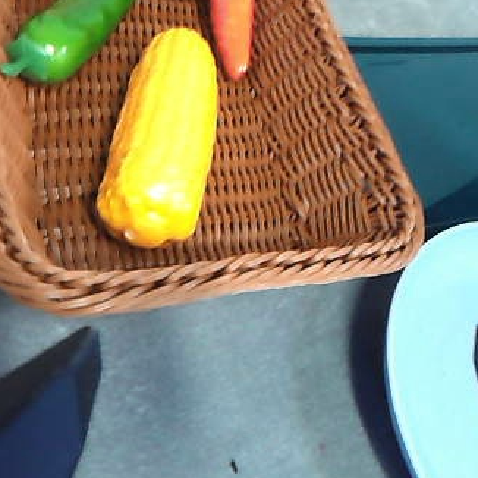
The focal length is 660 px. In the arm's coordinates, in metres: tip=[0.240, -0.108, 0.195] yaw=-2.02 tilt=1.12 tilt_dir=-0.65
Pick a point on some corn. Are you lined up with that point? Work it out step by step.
Corn: at (163, 137)
Spot straight below the gripper: below the picture
Gap right in the picture ≈ -0.017 m
Gap up in the picture ≈ 0.152 m
Picture right, in the arm's axes = (cos(yaw), sin(yaw)) = (cos(-2.02), sin(-2.02)) = (-0.434, -0.901)
Picture up, in the arm's axes = (-sin(yaw), cos(yaw)) = (0.901, -0.434)
Move = gap right × picture right + gap up × picture up = -0.017 × (-0.434, -0.901) + 0.152 × (0.901, -0.434) = (0.144, -0.051) m
Target = tip + move = (0.240, -0.108) + (0.144, -0.051) = (0.384, -0.159) m
Distance to move = √(0.144² + (-0.051)²) = 0.153 m
Lined up (within 0.02 m)? 0.153 ≥ 0.02, so no
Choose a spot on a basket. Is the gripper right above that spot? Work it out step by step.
Basket: at (0, 181)
Spot straight below the gripper: below the picture
Gap right in the picture ≈ -0.073 m
Gap up in the picture ≈ 0.105 m
Picture right, in the arm's axes = (cos(yaw), sin(yaw)) = (cos(-2.02), sin(-2.02)) = (-0.434, -0.901)
Picture up, in the arm's axes = (-sin(yaw), cos(yaw)) = (0.901, -0.434)
Move = gap right × picture right + gap up × picture up = -0.073 × (-0.434, -0.901) + 0.105 × (0.901, -0.434) = (0.126, 0.020) m
Target = tip + move = (0.240, -0.108) + (0.126, 0.020) = (0.366, -0.088) m
Distance to move = √(0.126² + 0.020²) = 0.128 m
Lined up (within 0.02 m)? 0.128 ≥ 0.02, so no
